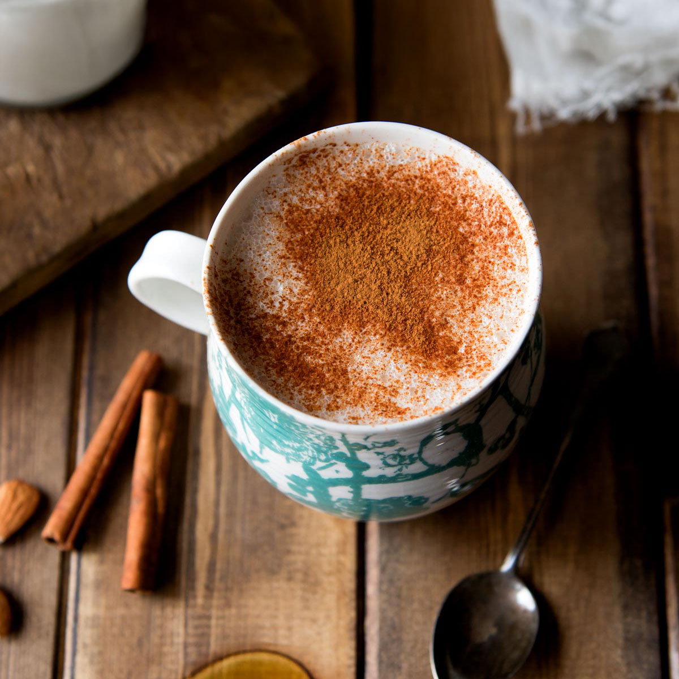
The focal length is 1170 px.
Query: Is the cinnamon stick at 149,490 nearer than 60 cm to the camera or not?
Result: Yes
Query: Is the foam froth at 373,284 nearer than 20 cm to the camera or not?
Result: No
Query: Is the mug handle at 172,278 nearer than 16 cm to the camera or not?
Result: No
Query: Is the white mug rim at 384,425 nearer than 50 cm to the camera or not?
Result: Yes
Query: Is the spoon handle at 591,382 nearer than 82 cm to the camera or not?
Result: Yes
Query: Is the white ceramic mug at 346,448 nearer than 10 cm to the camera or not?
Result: No
